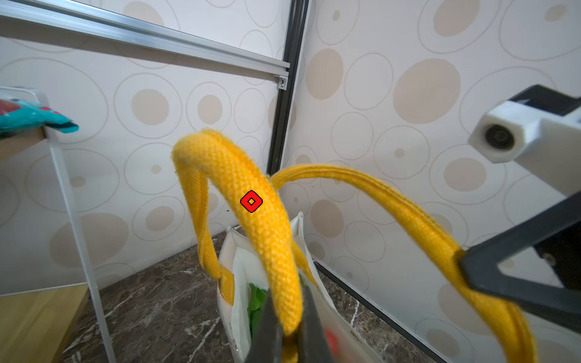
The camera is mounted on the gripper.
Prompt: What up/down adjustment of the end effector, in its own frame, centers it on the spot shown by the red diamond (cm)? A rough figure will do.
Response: 5 cm up

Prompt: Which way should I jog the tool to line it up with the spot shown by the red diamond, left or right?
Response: left

